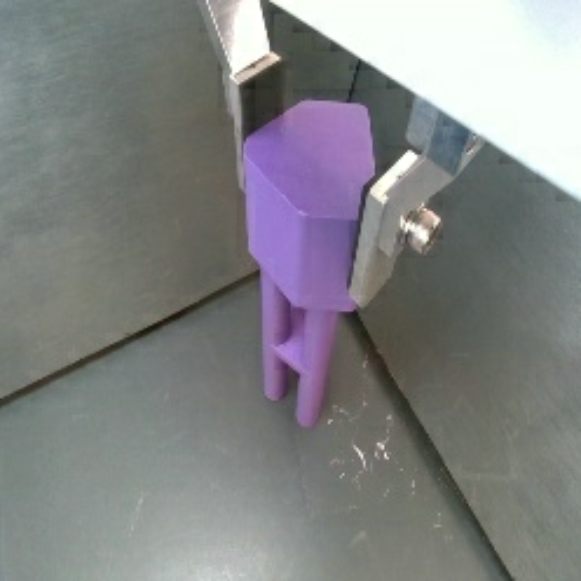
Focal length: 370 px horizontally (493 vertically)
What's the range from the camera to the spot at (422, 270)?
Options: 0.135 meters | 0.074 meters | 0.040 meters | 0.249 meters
0.249 meters
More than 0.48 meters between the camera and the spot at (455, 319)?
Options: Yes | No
No
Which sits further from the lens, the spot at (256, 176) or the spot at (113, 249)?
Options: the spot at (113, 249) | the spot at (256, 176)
the spot at (113, 249)
